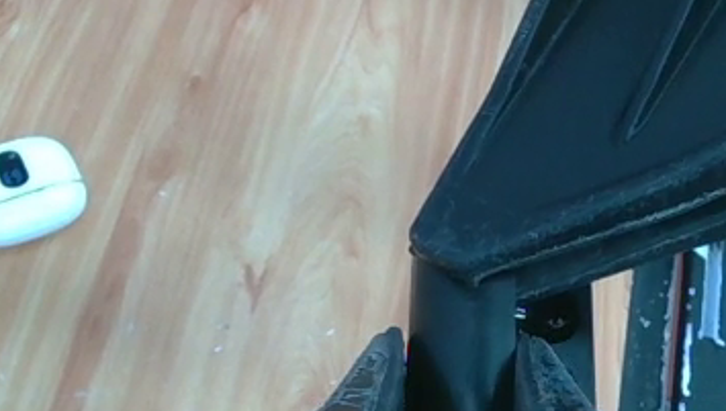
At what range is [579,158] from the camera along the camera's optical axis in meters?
0.136

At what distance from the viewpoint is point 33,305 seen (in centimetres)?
41.5

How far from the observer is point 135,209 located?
1.452 ft

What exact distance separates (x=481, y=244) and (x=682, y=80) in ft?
0.132

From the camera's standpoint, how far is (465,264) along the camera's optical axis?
13.8 centimetres

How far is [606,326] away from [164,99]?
26.5 cm

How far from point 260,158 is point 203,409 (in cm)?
13.2

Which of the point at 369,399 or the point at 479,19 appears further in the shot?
the point at 479,19

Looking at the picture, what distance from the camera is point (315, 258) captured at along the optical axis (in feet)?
1.491

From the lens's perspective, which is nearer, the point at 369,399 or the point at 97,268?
the point at 369,399

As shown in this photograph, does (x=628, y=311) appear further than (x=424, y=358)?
Yes

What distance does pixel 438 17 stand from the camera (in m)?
0.529

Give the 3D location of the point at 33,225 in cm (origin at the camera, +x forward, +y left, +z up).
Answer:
(41.3, 14.5, -1.0)

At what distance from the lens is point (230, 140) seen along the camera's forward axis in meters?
0.468

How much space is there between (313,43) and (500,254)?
38.1 cm

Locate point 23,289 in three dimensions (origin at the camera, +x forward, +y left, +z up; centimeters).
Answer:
(41.6, 15.1, -3.8)

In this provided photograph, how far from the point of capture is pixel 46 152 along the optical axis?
420 millimetres

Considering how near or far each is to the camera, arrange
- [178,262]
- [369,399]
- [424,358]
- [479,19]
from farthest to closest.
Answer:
1. [479,19]
2. [178,262]
3. [424,358]
4. [369,399]

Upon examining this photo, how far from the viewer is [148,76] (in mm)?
471

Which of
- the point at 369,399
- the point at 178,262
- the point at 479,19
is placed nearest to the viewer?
the point at 369,399

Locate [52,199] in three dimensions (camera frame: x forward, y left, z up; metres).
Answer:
(0.415, 0.138, 0.002)
